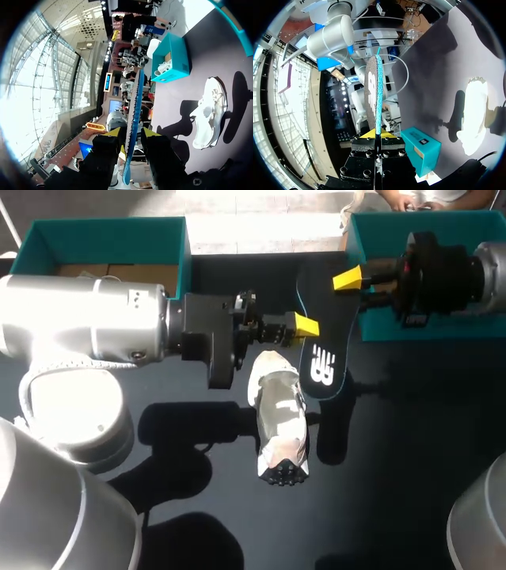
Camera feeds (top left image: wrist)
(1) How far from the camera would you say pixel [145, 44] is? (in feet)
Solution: 10.8 ft
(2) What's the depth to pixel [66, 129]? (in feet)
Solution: 12.1 ft
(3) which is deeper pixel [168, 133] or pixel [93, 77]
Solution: Pixel [93, 77]
